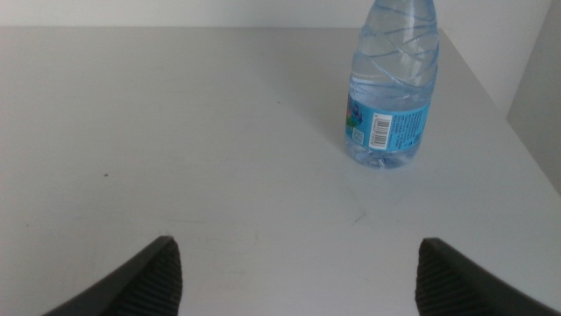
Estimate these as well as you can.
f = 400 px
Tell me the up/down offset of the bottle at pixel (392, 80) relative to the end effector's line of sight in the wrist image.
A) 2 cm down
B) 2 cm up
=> B
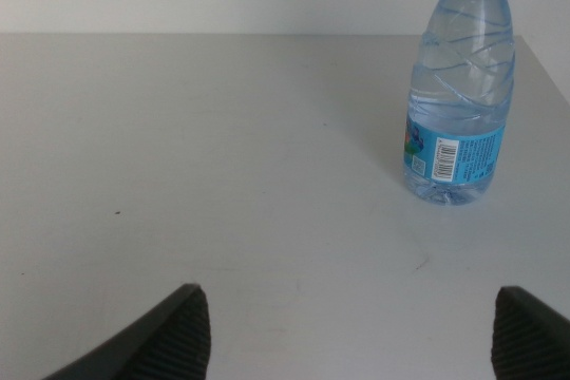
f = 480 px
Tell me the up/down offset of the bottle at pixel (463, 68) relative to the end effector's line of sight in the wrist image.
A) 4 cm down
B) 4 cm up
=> B
